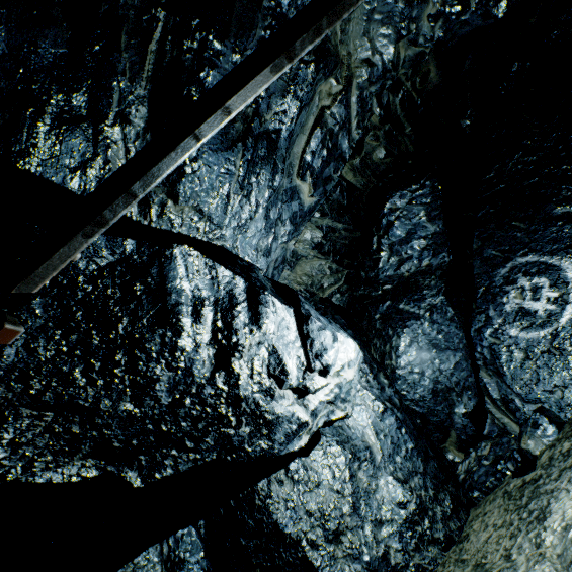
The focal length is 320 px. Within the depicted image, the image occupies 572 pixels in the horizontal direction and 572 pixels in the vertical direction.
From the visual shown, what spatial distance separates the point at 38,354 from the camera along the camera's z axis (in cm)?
204

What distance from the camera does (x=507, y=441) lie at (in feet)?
21.5

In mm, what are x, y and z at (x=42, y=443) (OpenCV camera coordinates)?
(-1528, 996, 2077)

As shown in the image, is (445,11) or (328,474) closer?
(445,11)

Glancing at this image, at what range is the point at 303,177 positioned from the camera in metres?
5.40

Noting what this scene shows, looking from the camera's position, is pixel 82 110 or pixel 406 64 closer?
pixel 82 110

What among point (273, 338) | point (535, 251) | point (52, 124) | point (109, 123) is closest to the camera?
point (52, 124)

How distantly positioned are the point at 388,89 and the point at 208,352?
5617 millimetres

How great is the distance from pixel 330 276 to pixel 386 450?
13.9 ft

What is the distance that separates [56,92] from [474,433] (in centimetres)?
897

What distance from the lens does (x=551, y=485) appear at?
4512 millimetres

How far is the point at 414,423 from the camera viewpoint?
7041 millimetres

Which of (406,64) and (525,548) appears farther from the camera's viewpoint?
(406,64)

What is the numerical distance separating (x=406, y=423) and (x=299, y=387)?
4162mm

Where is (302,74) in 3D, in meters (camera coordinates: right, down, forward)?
(0.22, -2.76, 4.31)

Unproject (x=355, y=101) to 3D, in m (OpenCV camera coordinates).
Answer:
(1.21, -3.15, 5.60)

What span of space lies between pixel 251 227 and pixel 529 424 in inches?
253

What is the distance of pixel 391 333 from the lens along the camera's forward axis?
771 cm

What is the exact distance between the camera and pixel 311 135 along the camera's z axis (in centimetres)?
522

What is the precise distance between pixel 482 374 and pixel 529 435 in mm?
1651

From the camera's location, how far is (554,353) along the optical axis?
20.0 feet

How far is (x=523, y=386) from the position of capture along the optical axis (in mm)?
6443

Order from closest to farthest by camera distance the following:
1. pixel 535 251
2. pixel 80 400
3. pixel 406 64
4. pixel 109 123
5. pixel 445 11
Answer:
1. pixel 80 400
2. pixel 109 123
3. pixel 445 11
4. pixel 406 64
5. pixel 535 251
